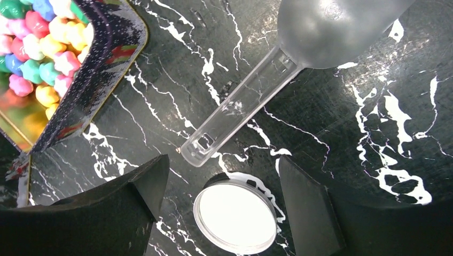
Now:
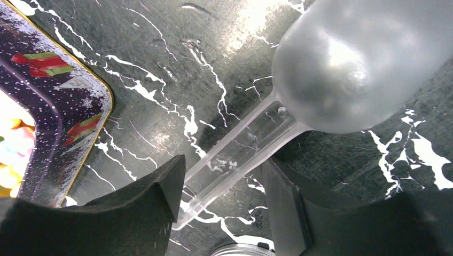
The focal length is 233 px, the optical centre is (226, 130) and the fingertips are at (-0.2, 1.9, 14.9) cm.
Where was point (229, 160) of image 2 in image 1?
[236, 101]
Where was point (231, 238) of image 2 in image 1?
[225, 173]
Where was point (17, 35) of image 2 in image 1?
out of view
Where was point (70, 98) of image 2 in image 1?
[118, 23]
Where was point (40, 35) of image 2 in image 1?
out of view
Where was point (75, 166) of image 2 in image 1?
[105, 91]
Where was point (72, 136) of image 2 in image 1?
[113, 56]
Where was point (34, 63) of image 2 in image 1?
out of view
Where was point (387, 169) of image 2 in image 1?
[361, 121]
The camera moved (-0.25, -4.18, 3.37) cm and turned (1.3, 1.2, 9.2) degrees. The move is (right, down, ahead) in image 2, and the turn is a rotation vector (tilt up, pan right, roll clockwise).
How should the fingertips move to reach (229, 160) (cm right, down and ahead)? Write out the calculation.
Same point in image 1: (236, 101)
Lens distortion: small
With the camera's turn undone = (236, 101) rotated by (-1.3, -1.2, -9.2) degrees = (227, 106)
Parallax in y = 106 − 160 = -54 px
Pixels from centre = 106 − 130 = -24 px
Depth = (focal length × move down − pixels from centre × move ahead) ÷ parallax = (233 × (-4.18) − (-24) × 3.37) ÷ (-54) = (-973.94 − (-80.88)) ÷ (-54) = -893.06 ÷ (-54) = 16.5 cm
Right of the camera = (x − centre x) × depth ÷ focal length = (229 − 226) × 16.5 ÷ 233 = 0.2 cm
Down from the camera = (y − centre y) × depth ÷ focal length = (160 − 130) × 16.5 ÷ 233 = 2.1 cm
Offset = (right, down, depth) − fingertips = (0.2, 2.1, 16.5) − (-0.2, 1.9, 14.9) = (0.4, 0.2, 1.6) cm
Between the fingers? maybe
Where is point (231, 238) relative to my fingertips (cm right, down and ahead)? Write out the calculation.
Same point in image 1: (225, 173)
Lens distortion: small
With the camera's turn undone = (225, 173) rotated by (-1.3, -1.2, -9.2) degrees = (227, 178)
Parallax in y = 178 − 238 = -60 px
Pixels from centre = 178 − 130 = 48 px
Depth = (focal length × move down − pixels from centre × move ahead) ÷ parallax = (233 × (-4.18) − 48 × 3.37) ÷ (-60) = (-973.94 − 161.76) ÷ (-60) = -1135.7 ÷ (-60) = 18.9 cm
Right of the camera = (x − centre x) × depth ÷ focal length = (231 − 226) × 18.9 ÷ 233 = 0.4 cm
Down from the camera = (y − centre y) × depth ÷ focal length = (238 − 130) × 18.9 ÷ 233 = 8.8 cm
Offset = (right, down, depth) − fingertips = (0.4, 8.8, 18.9) − (-0.2, 1.9, 14.9) = (0.6, 6.9, 4.0) cm
Between the fingers? no
